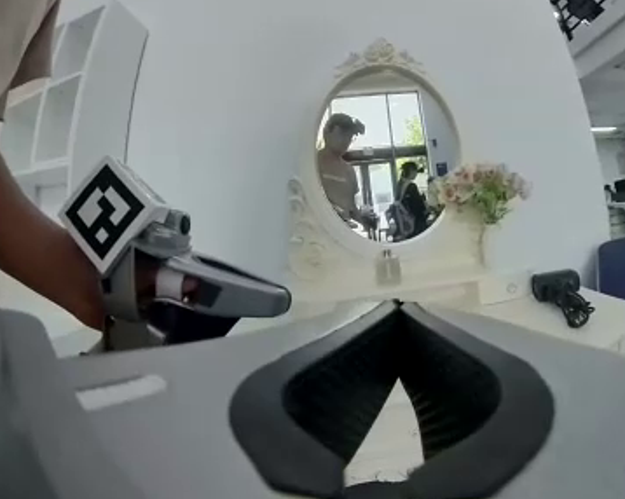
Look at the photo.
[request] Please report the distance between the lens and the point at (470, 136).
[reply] 65.7cm.
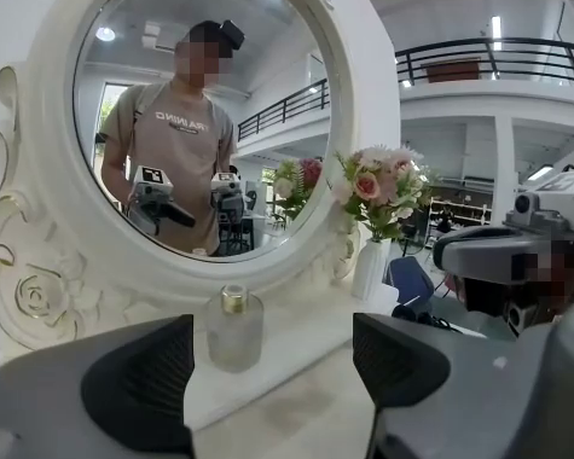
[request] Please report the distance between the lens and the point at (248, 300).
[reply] 19.2cm.
